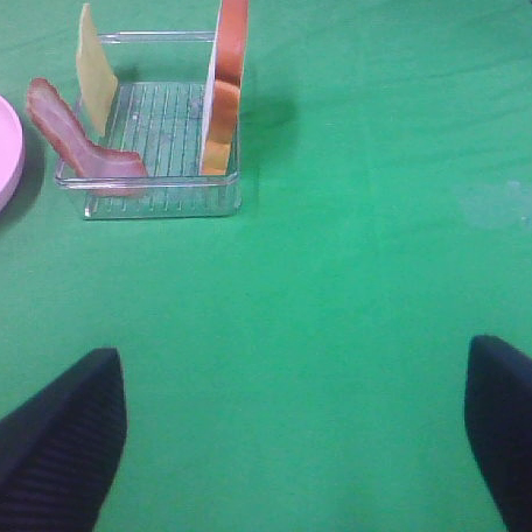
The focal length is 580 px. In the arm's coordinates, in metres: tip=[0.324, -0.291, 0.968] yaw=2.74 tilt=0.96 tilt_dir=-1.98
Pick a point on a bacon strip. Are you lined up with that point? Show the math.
Bacon strip: pixel (92, 161)
Spot straight below the gripper: below the picture
Error right in the picture ≈ -0.145 m
Error up in the picture ≈ 0.270 m
Picture right, in the arm's axes = (cos(yaw), sin(yaw)) = (cos(2.74), sin(2.74)) = (-0.920, 0.391)
Picture up, in the arm's axes = (-sin(yaw), cos(yaw)) = (-0.391, -0.920)
Move = error right * picture right + error up * picture up = -0.145 * (-0.920, 0.391) + 0.270 * (-0.391, -0.920) = (0.028, -0.305) m
Target = tip + move = (0.324, -0.291) + (0.028, -0.305) = (0.352, -0.596) m
Distance to move = sqrt(0.028^2 + (-0.305)^2) = 0.306 m
Lined up (within 0.02 m)? 0.306 >= 0.02, so no
